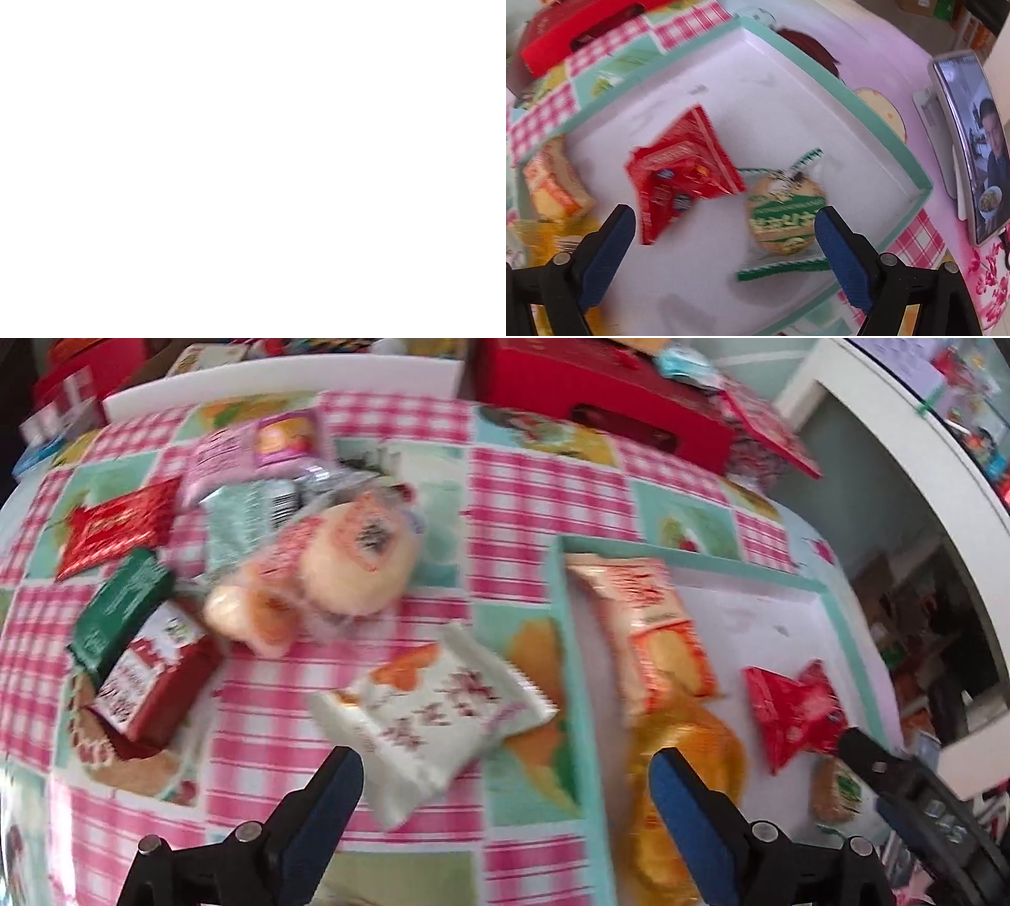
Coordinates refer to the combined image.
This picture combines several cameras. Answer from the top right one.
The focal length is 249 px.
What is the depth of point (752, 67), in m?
0.232
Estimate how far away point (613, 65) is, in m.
0.273
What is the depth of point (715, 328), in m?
0.128
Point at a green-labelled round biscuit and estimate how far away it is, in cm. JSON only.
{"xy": [782, 212], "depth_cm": 13.9}
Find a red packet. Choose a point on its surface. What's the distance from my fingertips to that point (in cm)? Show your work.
Where the fingertips would meet: pixel (725, 206), depth ≈ 12.9 cm
Red packet: pixel (682, 176), depth ≈ 13.8 cm
Ahead = object depth - fingertip depth = 13.8 - 12.9 = 0.9 cm
Right of the fingertips ≈ -2.4 cm
Down from the fingertips ≈ -1.5 cm
Distance = √(ahead² + right² + down²) = √(0.9² + (-2.4)² + (-1.5)²) = 3.0 cm
